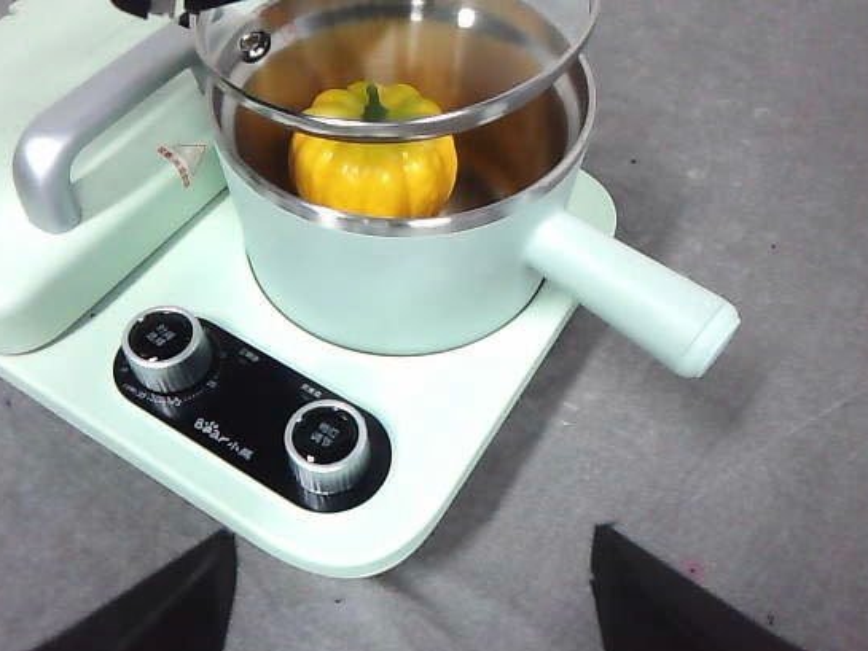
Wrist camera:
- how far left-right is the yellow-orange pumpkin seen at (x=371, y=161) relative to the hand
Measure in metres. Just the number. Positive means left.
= +0.018
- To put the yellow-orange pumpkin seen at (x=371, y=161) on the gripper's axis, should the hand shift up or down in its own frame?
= up
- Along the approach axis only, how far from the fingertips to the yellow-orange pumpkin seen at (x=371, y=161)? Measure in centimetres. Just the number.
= 23.4
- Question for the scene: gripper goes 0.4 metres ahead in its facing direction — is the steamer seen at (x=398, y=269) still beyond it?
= No.
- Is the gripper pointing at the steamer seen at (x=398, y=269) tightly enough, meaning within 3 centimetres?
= Yes.
